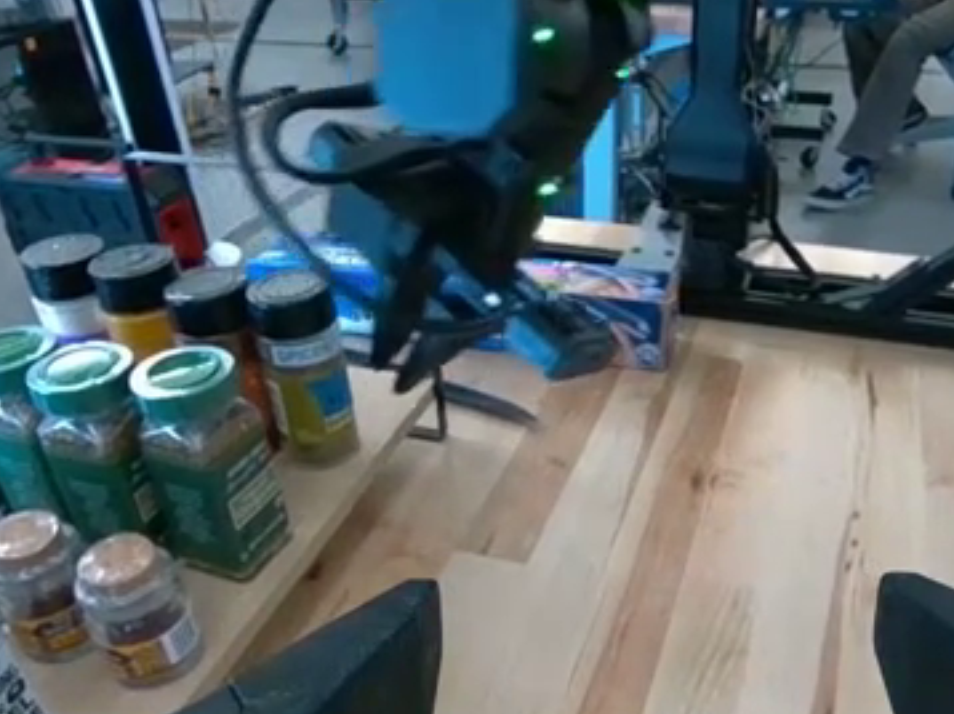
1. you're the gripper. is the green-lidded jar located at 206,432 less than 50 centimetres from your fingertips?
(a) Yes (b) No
a
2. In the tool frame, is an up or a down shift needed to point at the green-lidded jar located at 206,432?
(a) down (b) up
a
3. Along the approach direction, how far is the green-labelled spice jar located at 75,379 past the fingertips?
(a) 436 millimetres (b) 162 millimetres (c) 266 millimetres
c
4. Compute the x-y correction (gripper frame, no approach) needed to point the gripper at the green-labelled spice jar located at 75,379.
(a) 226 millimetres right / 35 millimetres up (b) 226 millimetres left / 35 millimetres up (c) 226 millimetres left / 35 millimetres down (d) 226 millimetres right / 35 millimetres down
c
